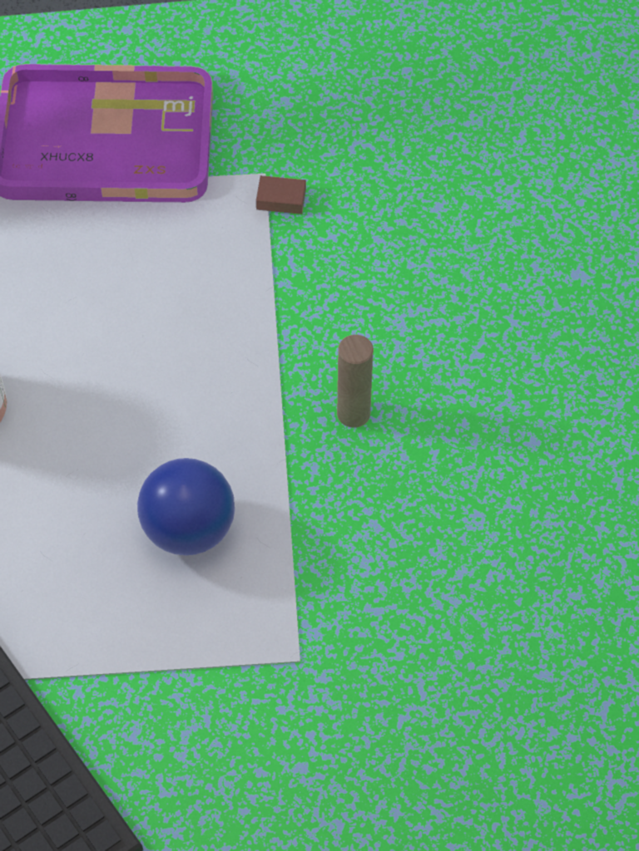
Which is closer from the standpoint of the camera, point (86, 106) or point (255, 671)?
point (255, 671)

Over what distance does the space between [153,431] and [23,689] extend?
22.0cm

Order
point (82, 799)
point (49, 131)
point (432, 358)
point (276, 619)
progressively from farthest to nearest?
point (49, 131) → point (432, 358) → point (276, 619) → point (82, 799)

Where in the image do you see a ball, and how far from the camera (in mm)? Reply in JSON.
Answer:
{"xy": [185, 506], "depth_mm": 1259}

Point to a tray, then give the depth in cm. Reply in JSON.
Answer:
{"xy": [105, 133], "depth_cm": 150.1}

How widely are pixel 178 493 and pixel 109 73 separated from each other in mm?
425

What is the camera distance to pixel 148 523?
1.272m

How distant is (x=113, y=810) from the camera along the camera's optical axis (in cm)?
120.1

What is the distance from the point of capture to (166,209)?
1.466 metres

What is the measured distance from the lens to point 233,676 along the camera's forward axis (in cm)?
126.6

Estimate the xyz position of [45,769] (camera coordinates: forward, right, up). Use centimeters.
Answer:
(121.2, -17.6, -22.1)

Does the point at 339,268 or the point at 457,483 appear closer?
the point at 457,483

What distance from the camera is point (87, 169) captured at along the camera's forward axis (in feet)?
4.863

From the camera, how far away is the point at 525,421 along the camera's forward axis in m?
1.370

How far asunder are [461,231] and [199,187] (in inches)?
8.07

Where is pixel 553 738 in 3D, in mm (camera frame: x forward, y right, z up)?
(1244, 154, -206)

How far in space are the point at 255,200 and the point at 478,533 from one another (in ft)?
1.062

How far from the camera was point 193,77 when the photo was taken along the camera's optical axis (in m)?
1.522

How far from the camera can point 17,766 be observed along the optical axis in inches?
47.75
